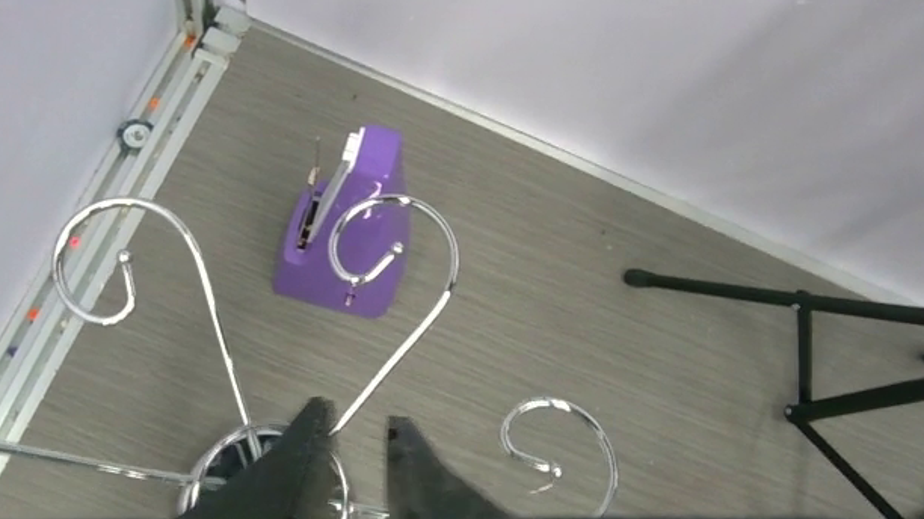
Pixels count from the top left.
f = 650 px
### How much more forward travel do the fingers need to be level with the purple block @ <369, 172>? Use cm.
Around 27.4 centimetres forward.

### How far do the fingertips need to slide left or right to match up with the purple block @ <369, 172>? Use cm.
Probably 0.3 centimetres to the right.

